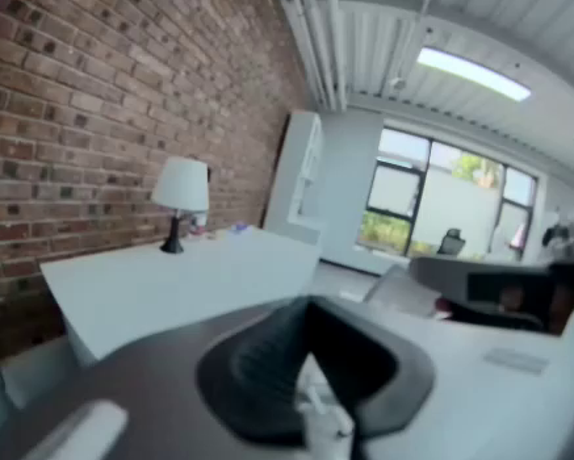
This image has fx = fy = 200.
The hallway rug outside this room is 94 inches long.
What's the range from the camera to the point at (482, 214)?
2.77 m
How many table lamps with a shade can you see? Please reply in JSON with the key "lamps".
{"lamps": 1}
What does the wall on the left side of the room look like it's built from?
Reddish-brown brick
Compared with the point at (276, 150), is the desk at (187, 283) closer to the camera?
Yes
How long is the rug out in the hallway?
94 inches
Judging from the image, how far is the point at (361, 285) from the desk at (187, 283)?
2.65 m
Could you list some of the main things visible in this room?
Lamp, white table, windows, ceiling light, tall white cabinet
